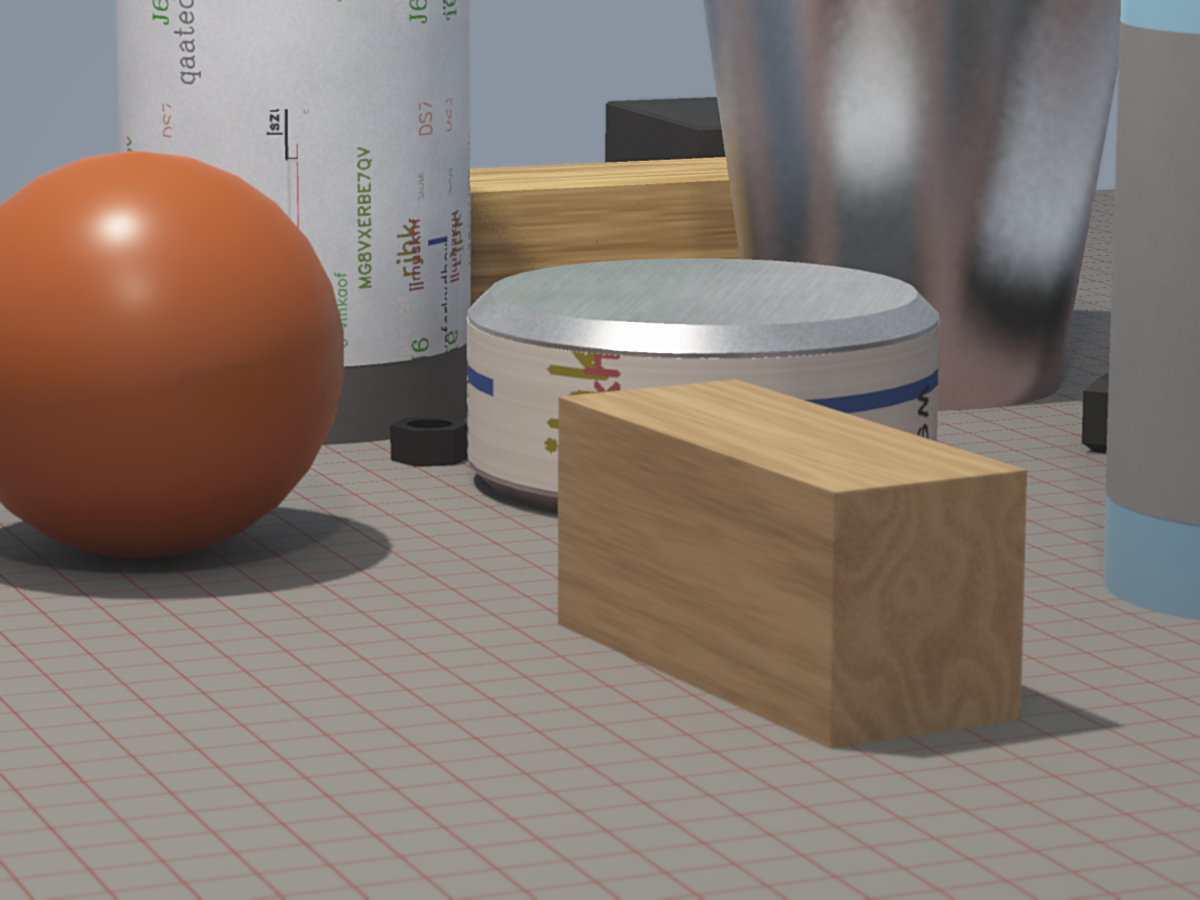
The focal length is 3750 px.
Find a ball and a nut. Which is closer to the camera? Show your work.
Ball: at (158, 354), depth ≈ 58.4 cm
Nut: at (428, 441), depth ≈ 69.2 cm
Compare the depths: 58.4 < 69.2
Closer to the camera: ball
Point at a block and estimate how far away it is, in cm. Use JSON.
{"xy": [794, 559], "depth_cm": 51.3}
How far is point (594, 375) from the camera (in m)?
0.64
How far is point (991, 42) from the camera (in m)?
0.72
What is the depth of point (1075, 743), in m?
0.51
